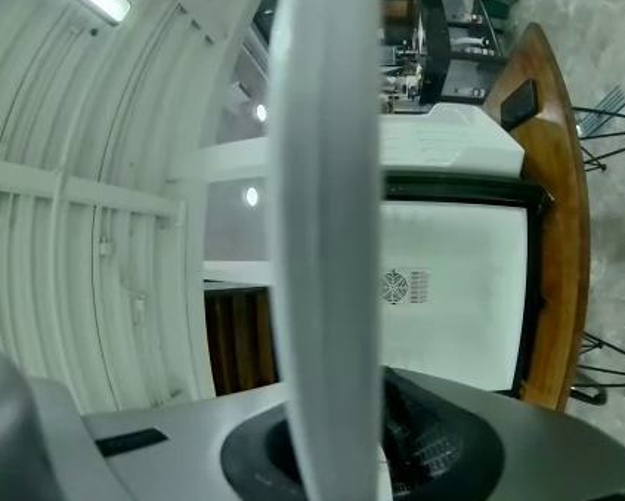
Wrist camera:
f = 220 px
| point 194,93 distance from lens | 172.1 cm. |
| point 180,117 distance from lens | 173.0 cm. |
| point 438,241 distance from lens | 52.2 cm. |
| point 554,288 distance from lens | 24.2 cm. |
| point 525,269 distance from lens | 29.1 cm. |
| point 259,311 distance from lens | 234.2 cm. |
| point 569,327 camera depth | 19.5 cm. |
